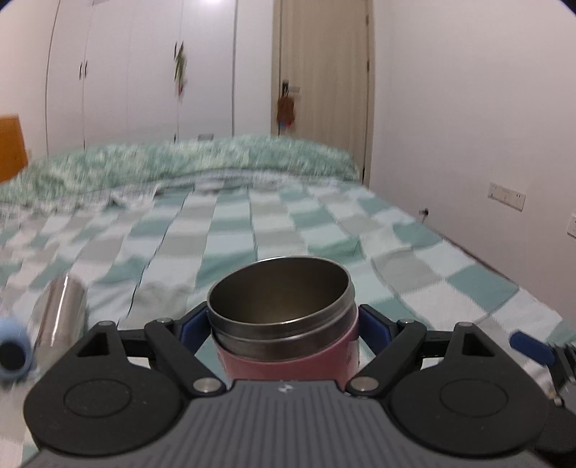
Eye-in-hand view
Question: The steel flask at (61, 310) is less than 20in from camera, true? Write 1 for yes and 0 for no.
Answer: 1

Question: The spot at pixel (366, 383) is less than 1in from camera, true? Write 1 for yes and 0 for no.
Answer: 0

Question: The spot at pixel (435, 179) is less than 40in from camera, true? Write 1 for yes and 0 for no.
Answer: 0

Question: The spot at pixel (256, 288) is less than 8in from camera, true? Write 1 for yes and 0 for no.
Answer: 1

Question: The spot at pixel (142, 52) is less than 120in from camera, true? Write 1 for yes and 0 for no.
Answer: 1

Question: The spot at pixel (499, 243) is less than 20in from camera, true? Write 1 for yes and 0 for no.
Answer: 0

